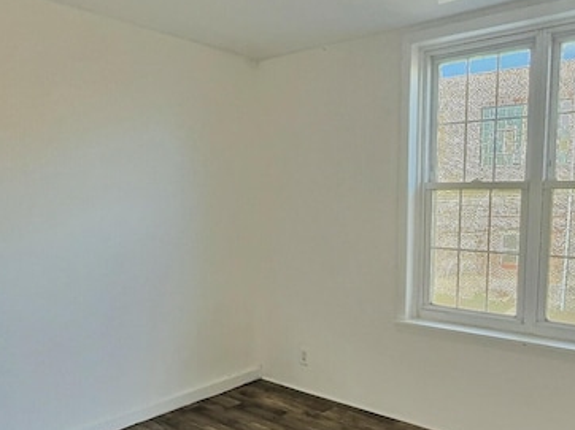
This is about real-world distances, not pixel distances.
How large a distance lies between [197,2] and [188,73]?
73 cm

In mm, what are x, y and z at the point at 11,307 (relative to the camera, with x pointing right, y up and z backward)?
(-1439, -497, -2783)

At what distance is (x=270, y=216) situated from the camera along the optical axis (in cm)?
400

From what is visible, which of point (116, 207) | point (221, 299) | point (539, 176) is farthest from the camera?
point (221, 299)

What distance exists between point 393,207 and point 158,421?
2090mm

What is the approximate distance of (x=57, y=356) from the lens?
2.95 metres

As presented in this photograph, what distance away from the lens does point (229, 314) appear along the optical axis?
389 centimetres

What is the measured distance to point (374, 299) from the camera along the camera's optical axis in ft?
11.0

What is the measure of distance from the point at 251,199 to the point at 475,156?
5.77 feet

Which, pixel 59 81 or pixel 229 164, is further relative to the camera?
pixel 229 164

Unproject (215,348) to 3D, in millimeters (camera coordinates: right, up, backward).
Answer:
(-533, -1012, -3795)

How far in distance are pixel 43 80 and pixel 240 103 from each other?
54.9 inches

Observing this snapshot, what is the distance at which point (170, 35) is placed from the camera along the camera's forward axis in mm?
3469

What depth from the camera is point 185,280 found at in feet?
11.8

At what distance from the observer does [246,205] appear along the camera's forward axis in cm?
399

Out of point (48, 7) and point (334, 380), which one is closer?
point (48, 7)

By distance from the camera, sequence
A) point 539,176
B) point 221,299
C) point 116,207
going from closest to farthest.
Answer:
point 539,176 < point 116,207 < point 221,299

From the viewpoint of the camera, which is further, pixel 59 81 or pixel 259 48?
pixel 259 48

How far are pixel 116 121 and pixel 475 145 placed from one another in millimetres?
2167

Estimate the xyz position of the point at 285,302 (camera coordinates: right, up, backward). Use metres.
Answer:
(-0.01, -0.69, -3.90)

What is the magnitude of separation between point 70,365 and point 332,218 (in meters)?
1.89

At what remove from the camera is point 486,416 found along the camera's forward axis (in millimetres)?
2777
